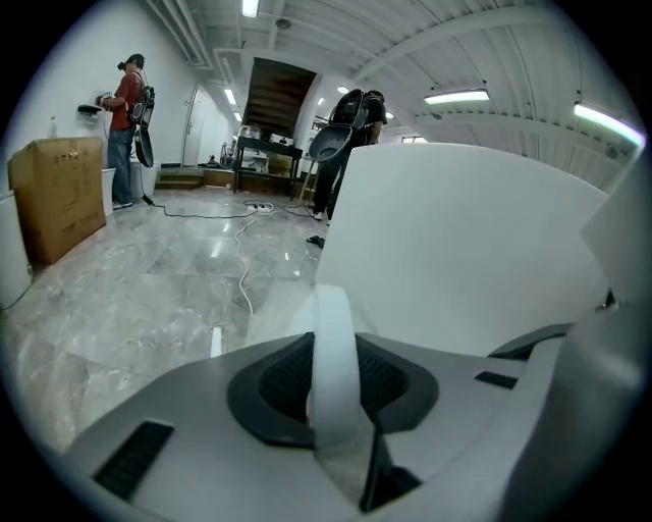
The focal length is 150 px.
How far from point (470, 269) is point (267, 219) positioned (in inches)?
53.29

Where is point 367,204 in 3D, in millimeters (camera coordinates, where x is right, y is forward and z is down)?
(108, 389, -147)

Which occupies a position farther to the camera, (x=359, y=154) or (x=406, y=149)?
(x=359, y=154)

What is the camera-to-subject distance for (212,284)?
48.7 cm

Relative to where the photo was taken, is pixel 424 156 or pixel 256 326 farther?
pixel 256 326

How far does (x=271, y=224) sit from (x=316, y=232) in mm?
375

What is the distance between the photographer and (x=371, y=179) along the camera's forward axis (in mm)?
373

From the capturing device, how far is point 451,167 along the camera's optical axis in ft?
0.63

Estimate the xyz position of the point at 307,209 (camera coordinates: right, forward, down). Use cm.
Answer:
(-26.9, 205.8, -69.5)

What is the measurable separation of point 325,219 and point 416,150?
1.60m

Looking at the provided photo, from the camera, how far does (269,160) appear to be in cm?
230.9

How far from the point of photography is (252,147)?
1.74 m

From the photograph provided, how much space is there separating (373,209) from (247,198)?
1.99 meters

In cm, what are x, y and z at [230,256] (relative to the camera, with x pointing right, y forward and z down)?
(-46.0, 66.9, -1.6)

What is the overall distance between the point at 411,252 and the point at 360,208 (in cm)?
20.5

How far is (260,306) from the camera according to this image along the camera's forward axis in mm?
479

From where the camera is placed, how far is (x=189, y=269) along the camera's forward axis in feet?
1.66

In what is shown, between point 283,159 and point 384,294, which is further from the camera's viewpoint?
point 283,159

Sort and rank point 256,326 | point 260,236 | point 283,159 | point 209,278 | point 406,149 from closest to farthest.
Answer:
point 406,149 < point 256,326 < point 209,278 < point 260,236 < point 283,159

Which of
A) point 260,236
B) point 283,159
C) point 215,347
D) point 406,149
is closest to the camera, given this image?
point 406,149

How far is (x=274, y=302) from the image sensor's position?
1.685 ft

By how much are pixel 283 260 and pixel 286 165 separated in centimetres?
254.6

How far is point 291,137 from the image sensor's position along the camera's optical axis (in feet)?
9.62
